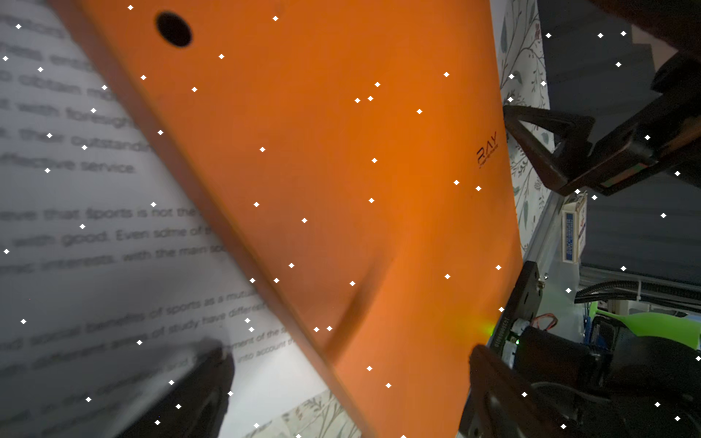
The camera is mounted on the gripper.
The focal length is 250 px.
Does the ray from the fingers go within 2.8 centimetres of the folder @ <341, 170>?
no
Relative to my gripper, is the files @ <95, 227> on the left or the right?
left
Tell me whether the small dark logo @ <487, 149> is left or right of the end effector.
right
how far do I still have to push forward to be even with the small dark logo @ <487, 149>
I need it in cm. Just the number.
14.1
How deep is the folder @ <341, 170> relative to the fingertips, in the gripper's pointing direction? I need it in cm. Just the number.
3.9
